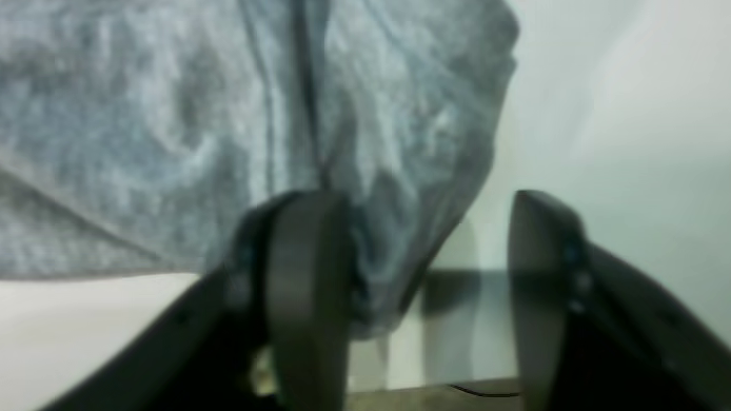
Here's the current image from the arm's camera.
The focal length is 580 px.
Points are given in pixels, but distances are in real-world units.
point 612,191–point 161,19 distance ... 0.105 m
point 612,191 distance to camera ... 0.135 m
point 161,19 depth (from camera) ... 0.128 m
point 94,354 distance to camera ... 0.157 m
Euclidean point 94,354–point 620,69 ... 0.148 m
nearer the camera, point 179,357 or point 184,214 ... point 179,357
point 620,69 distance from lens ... 0.129 m
